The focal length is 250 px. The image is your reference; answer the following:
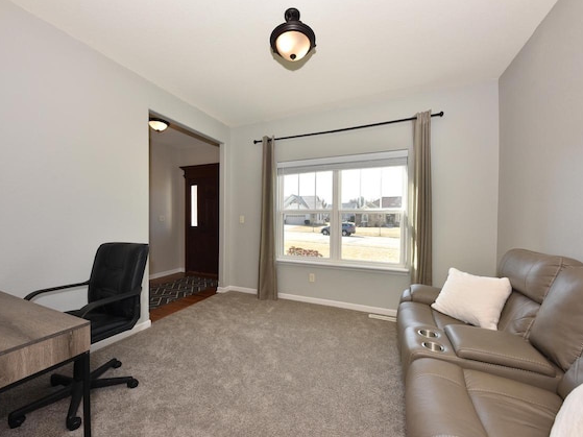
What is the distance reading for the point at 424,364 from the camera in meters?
1.29

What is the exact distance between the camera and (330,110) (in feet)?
11.3

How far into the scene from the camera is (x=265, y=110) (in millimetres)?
3482

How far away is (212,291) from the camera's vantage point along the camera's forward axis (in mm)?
4108

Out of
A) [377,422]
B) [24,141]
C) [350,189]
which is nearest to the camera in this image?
[377,422]

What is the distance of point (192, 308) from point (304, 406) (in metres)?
2.20

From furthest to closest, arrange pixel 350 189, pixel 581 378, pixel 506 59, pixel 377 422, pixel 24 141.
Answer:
pixel 350 189
pixel 506 59
pixel 24 141
pixel 377 422
pixel 581 378

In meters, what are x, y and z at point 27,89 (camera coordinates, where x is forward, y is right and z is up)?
(1.83, -1.99, 0.97)

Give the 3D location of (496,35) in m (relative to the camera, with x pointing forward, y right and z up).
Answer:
(2.06, 1.70, 1.52)

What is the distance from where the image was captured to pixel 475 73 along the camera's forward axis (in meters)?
2.59

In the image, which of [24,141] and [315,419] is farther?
[24,141]

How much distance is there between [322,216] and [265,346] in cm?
191

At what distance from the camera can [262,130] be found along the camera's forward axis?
3.87 metres

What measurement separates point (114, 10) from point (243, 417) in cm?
297

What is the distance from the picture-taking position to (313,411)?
158 centimetres

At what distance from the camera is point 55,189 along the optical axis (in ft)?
6.53

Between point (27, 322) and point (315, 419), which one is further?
point (315, 419)

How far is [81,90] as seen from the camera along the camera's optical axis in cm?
215

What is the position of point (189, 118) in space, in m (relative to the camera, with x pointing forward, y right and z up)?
(3.25, -1.36, 1.33)

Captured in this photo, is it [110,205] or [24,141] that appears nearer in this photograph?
[24,141]

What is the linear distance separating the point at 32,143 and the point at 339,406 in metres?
2.92

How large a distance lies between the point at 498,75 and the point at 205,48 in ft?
9.77

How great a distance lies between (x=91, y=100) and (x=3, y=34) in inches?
23.4
